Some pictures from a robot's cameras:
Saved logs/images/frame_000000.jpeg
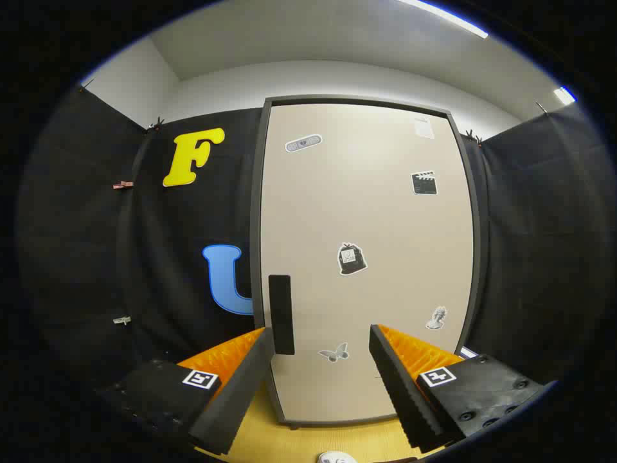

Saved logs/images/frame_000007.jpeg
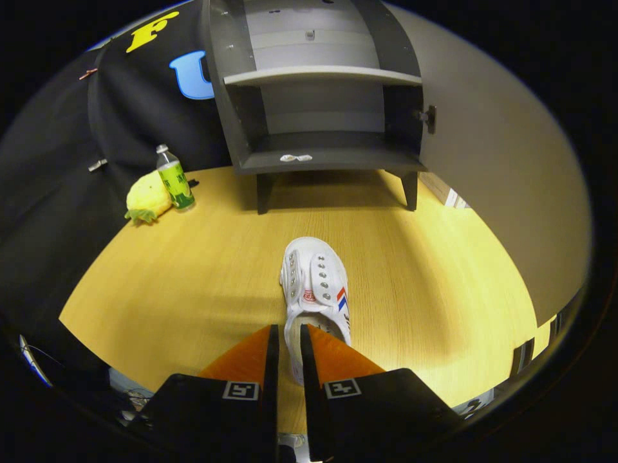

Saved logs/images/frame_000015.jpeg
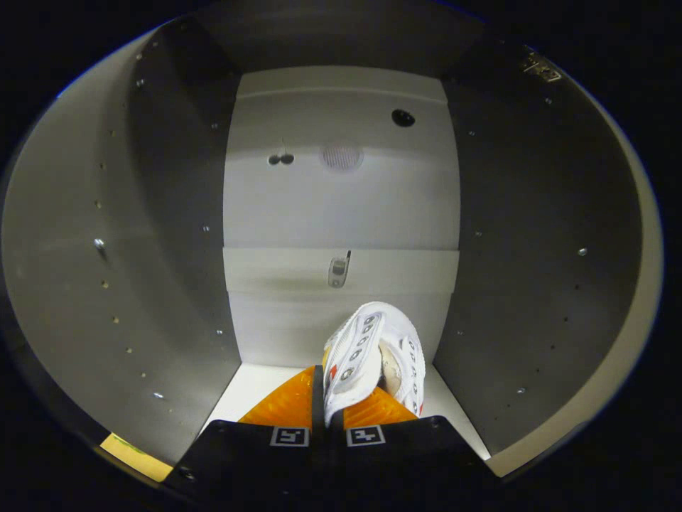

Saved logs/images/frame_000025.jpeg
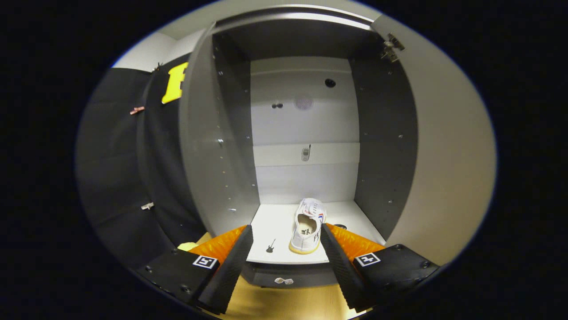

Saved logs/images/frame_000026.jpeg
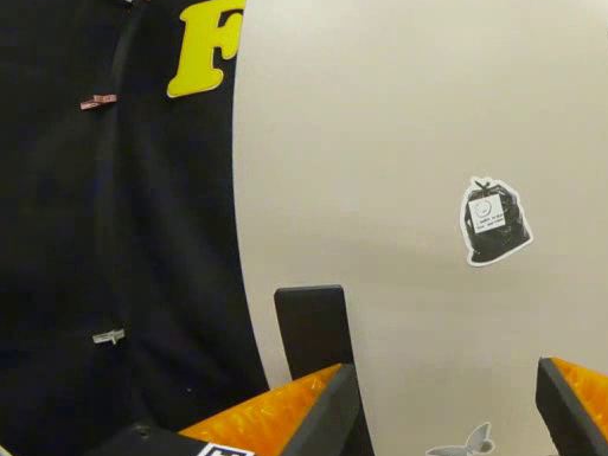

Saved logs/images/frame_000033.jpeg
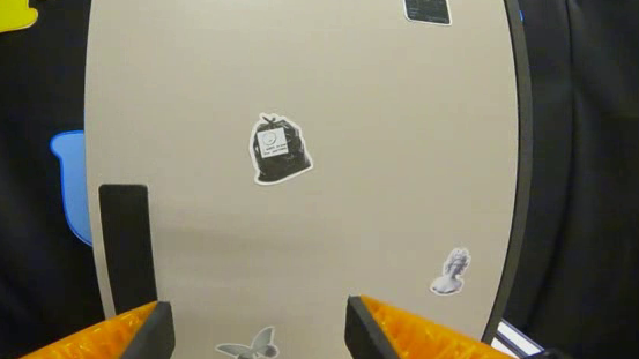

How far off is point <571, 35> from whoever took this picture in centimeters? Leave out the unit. 83.1
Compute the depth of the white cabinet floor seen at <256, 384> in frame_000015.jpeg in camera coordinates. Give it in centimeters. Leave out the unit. 28.7
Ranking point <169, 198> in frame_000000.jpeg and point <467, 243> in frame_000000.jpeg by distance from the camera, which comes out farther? point <169, 198> in frame_000000.jpeg
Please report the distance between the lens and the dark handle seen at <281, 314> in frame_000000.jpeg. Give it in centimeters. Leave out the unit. 28.5
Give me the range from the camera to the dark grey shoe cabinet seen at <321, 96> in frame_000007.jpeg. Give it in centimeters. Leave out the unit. 45.9
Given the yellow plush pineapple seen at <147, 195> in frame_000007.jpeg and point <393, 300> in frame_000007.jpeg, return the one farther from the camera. yellow plush pineapple seen at <147, 195> in frame_000007.jpeg
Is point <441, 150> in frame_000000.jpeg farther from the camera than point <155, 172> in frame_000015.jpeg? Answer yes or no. yes
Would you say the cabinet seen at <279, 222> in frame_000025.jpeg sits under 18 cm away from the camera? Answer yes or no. no
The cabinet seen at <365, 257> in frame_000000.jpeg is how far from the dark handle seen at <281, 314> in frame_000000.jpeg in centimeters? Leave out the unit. 15.4
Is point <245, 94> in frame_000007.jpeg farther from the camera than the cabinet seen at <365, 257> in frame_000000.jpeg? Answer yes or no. yes
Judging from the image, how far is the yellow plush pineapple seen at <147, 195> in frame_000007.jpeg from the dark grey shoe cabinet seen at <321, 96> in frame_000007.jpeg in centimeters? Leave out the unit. 55.0
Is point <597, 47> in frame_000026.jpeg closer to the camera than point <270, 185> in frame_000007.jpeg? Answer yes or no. yes
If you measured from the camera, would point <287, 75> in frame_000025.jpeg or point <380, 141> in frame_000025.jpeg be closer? point <380, 141> in frame_000025.jpeg
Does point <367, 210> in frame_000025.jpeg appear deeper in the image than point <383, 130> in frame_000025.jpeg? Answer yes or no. yes
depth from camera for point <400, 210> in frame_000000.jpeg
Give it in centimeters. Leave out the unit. 28.6
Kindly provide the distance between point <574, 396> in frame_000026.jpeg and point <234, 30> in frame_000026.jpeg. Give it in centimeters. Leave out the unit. 96.6
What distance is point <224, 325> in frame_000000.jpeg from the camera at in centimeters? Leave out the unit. 71.6
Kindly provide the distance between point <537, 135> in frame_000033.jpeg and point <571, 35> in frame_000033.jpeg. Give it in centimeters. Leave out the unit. 36.6
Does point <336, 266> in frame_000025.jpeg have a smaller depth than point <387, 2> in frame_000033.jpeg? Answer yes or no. yes
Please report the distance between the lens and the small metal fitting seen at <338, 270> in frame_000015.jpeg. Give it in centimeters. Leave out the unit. 31.0
